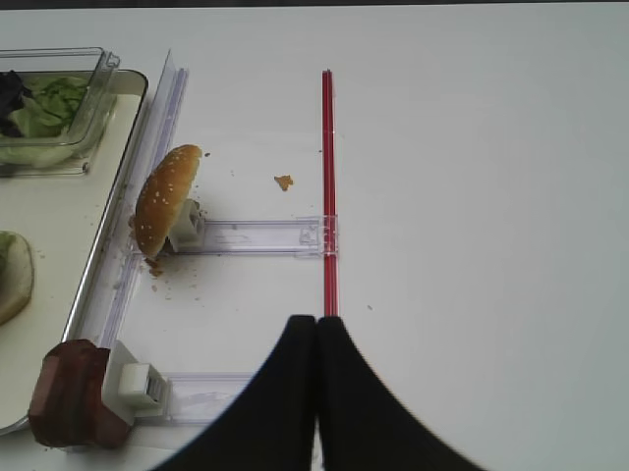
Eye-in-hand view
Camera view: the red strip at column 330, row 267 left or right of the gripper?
right
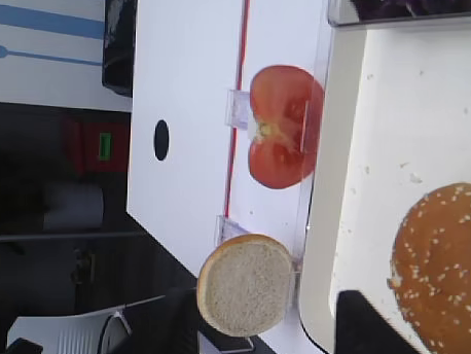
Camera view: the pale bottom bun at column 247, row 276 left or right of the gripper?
left
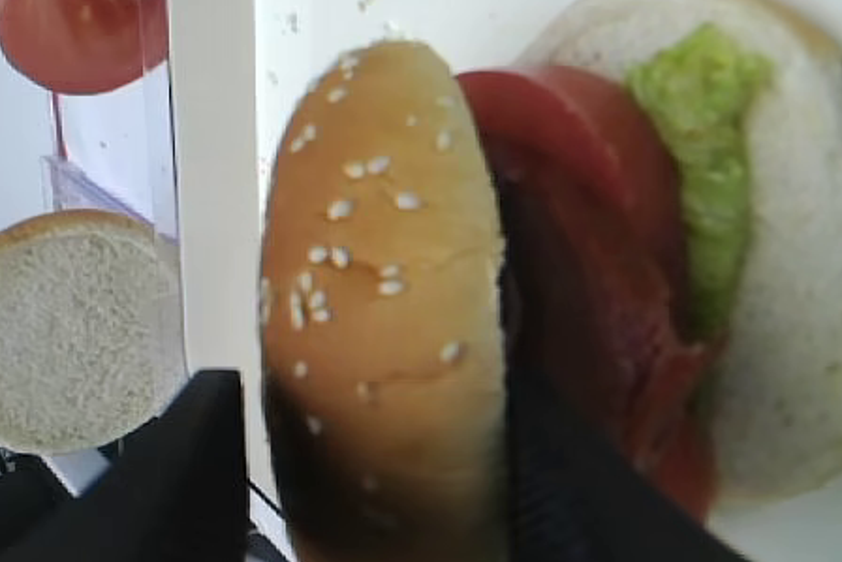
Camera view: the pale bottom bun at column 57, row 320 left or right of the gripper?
left
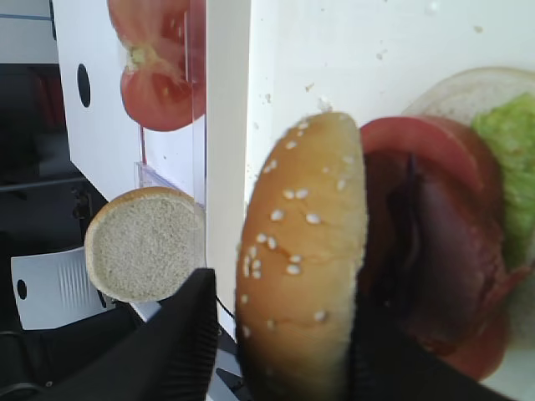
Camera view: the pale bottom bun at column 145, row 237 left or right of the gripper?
left
